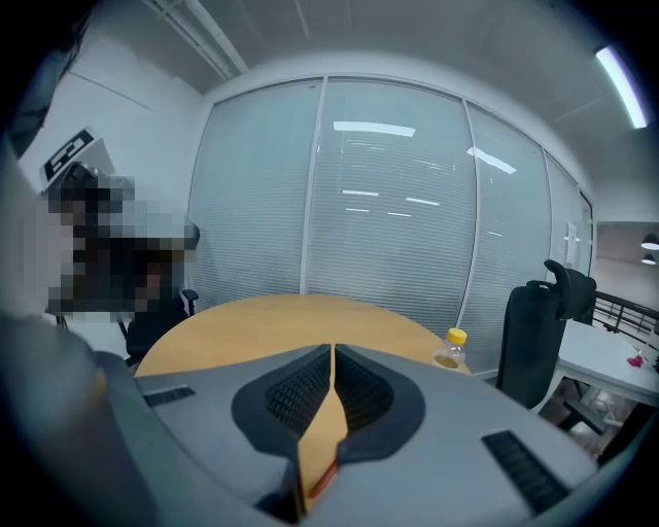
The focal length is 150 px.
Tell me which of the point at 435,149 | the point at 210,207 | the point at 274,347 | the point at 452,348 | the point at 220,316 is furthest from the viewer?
the point at 210,207

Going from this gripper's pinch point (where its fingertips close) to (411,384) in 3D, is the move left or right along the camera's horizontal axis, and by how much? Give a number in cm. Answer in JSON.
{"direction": "right", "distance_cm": 4.1}

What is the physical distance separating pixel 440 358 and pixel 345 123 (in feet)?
4.175

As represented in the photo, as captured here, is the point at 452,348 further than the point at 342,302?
No

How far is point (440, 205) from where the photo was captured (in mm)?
812

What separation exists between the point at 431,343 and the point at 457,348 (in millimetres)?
296

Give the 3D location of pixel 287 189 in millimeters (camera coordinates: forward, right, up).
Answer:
(908, -270, 481)

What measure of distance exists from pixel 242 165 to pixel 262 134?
0.270 m

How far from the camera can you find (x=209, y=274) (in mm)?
1058

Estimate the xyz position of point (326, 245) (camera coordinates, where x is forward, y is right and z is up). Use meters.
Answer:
(0.936, -0.022, 0.124)

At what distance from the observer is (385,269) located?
910 millimetres

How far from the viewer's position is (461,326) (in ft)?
2.886

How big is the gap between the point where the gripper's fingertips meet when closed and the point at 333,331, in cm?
48.7

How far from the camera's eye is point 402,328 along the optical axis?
603 mm

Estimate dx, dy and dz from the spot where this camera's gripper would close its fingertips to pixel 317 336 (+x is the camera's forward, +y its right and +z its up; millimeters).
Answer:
(411, -38, -193)

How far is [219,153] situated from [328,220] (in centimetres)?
107.3

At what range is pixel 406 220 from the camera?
0.856 meters

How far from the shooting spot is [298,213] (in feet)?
3.019

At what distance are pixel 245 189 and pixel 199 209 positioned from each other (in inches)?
19.14

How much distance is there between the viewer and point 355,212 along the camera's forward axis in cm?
88.8

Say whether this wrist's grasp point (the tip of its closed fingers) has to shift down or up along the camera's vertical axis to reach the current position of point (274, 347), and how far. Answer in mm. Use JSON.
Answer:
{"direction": "down", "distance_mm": 194}

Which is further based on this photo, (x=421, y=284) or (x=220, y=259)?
(x=220, y=259)

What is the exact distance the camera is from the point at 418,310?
3.008ft

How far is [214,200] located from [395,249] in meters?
1.340

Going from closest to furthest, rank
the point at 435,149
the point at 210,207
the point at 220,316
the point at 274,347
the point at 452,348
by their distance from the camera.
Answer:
the point at 452,348 → the point at 274,347 → the point at 220,316 → the point at 435,149 → the point at 210,207

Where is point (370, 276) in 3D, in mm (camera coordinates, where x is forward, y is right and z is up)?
(929, 241, -63)

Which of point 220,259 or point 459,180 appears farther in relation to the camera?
point 220,259
